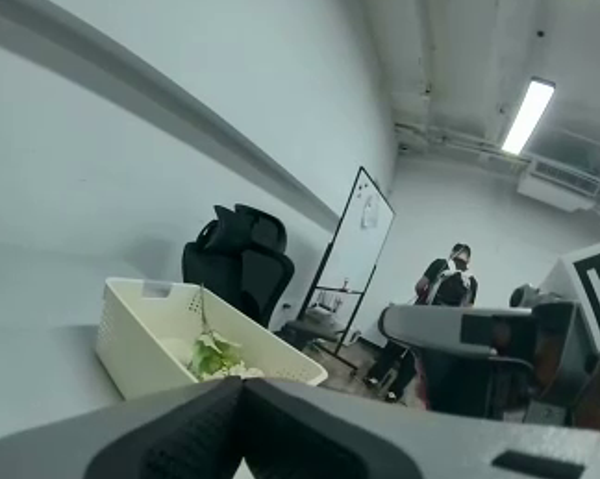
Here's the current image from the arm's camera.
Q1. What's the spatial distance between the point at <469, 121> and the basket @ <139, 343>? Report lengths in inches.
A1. 171.1 in

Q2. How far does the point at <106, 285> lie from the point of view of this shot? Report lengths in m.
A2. 0.397 m

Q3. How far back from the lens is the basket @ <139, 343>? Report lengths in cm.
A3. 33.0 cm

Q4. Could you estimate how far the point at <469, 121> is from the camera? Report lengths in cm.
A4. 343.5 cm

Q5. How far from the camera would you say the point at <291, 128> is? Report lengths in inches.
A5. 67.4 in

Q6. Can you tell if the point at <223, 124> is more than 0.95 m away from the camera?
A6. Yes

